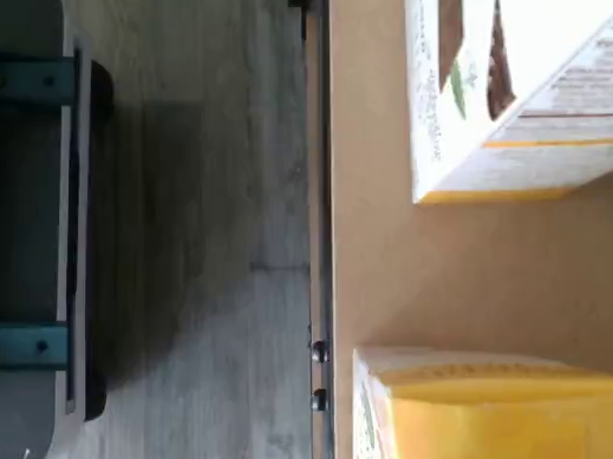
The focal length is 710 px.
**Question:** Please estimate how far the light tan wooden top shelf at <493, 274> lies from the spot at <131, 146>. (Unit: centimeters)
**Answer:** 81.7

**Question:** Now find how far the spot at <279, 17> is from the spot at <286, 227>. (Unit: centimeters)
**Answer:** 30.5

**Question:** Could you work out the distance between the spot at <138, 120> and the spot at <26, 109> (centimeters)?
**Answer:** 34.7

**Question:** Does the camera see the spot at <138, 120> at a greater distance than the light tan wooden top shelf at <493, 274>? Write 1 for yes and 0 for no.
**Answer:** 1

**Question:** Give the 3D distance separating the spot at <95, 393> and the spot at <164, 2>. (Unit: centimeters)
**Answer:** 55.5

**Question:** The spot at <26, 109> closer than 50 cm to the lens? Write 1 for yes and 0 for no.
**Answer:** 0

